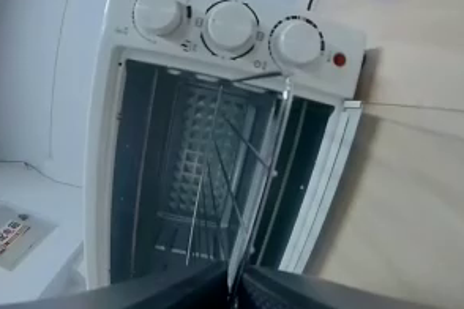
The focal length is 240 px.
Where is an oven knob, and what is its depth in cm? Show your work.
Location: (232, 29)
Edge pixels: (204, 29), (258, 29)
Span in pixels = 258 - 204 = 54 px
Physical span ≈ 4.4 cm
Depth = focal length · physical span / span in pixels = 240 · 4.4 / 54 = 19.6 cm
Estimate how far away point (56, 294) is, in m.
0.864
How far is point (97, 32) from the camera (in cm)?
140.7
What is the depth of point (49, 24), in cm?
136.5
